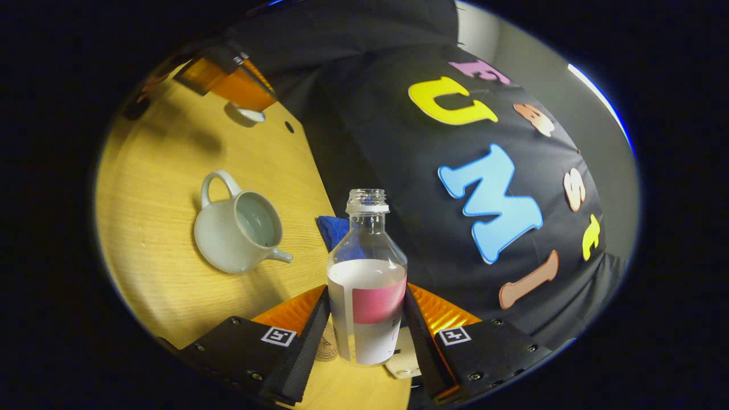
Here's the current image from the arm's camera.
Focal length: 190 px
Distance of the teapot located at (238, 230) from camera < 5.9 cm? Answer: No
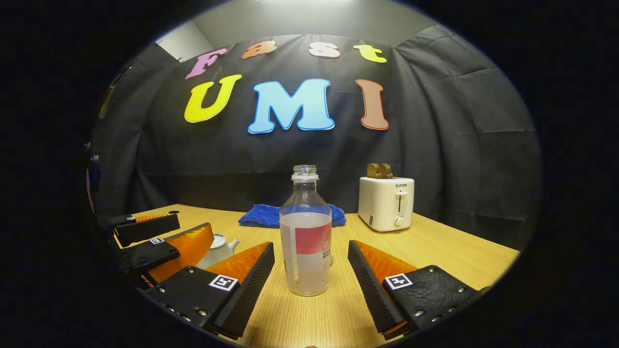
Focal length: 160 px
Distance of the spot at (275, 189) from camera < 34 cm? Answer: No
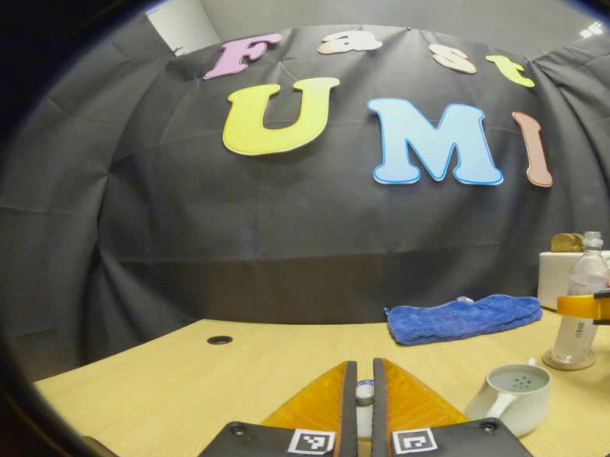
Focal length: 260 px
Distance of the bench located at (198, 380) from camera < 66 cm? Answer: Yes
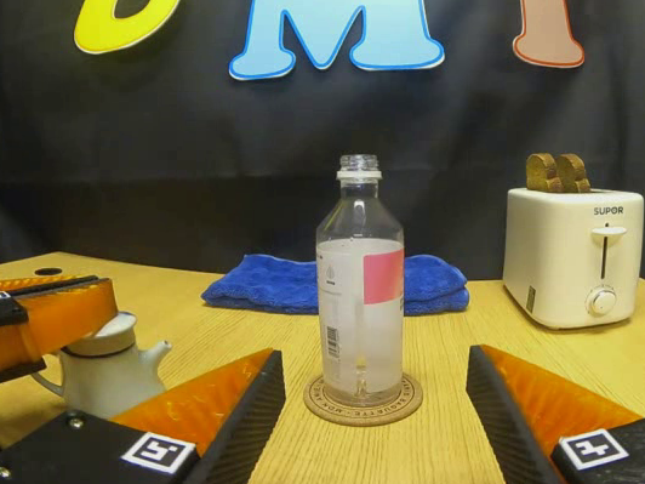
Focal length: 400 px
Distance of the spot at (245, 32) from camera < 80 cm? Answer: Yes
